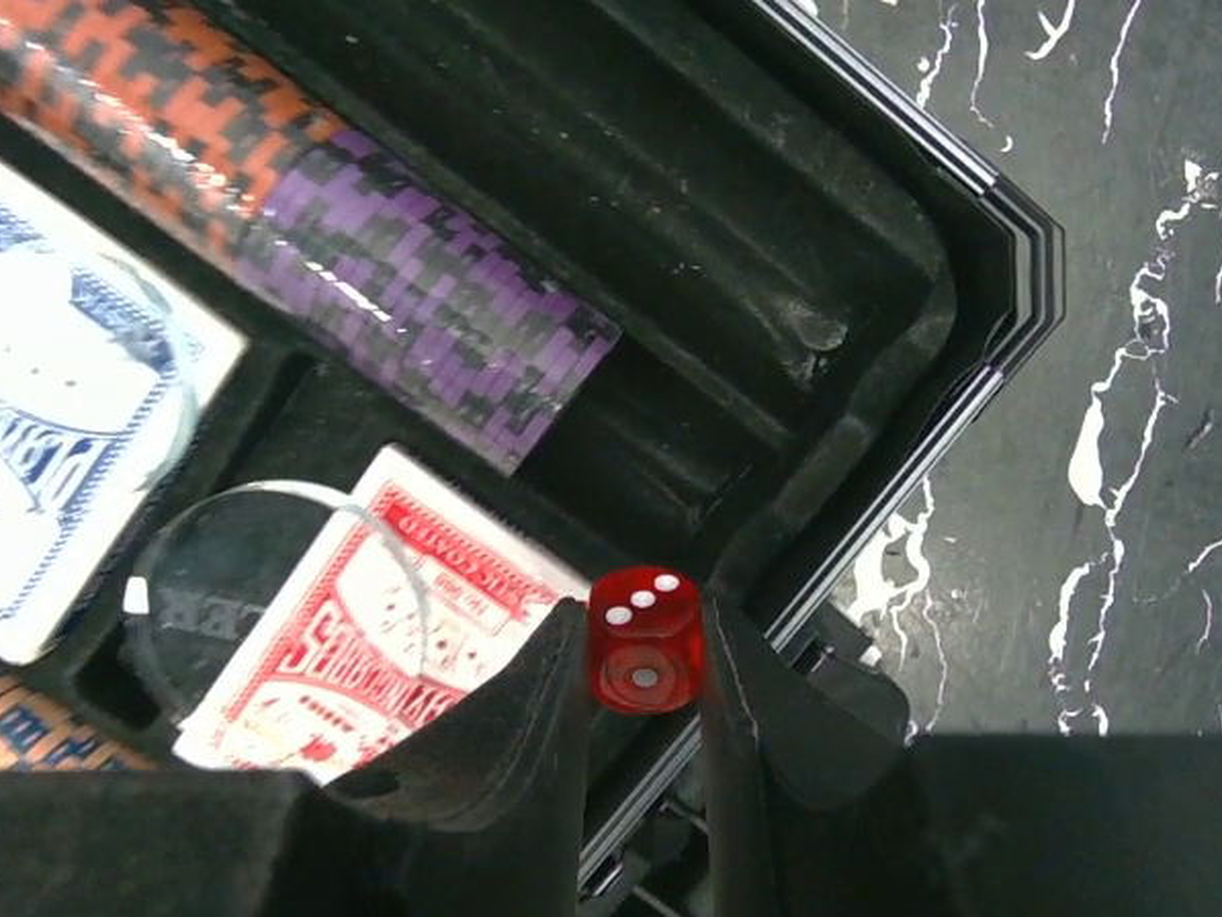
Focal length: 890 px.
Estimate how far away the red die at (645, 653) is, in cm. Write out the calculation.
Real size: about 2.3 cm
Edges: (645, 568), (645, 713)
Size in pixels = 713 - 568 = 145 px
Distance from the camera = focal length * real size / size in pixels = 890 * 2.3 / 145 = 14.1 cm
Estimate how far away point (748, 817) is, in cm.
8.6
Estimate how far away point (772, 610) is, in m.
0.18
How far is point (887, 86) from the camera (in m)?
0.16
